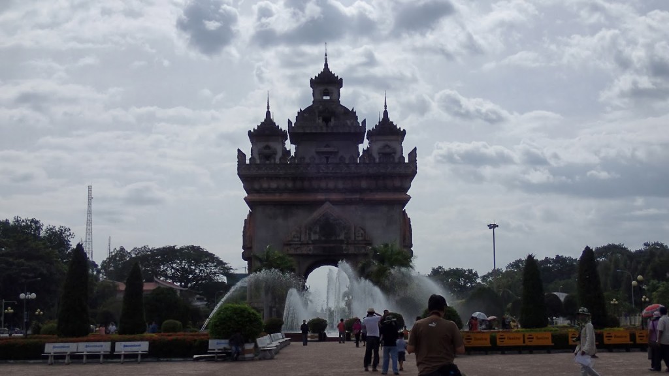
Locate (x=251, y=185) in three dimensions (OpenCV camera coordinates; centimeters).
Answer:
(-630, -17, 6450)

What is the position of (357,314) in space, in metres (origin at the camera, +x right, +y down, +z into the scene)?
(1.39, 7.79, 52.12)

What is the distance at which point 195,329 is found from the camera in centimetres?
5309

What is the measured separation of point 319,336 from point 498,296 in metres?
27.3

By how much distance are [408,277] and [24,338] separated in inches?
1121

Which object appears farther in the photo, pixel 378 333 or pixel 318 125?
pixel 318 125

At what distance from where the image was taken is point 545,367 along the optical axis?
22953 millimetres

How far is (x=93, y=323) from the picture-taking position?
247ft

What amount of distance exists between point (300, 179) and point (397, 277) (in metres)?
13.3

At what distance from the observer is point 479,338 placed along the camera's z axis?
3003 cm

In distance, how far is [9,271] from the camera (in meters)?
78.3

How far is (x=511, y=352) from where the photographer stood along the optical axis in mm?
30578

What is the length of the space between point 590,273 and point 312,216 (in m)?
28.8

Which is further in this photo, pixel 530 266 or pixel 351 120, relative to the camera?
pixel 351 120

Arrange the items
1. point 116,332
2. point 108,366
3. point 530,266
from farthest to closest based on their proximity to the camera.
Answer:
1. point 116,332
2. point 530,266
3. point 108,366

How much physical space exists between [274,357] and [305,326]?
33.4ft

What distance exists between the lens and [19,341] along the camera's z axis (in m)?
30.1

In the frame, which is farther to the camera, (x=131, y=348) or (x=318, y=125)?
(x=318, y=125)

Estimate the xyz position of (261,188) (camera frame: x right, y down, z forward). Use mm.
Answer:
(-5566, 25, 64625)

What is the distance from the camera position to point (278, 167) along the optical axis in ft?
211

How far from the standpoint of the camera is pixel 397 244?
62094 millimetres

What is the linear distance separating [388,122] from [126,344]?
42498 mm

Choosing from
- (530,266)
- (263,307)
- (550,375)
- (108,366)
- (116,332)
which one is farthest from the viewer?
(263,307)
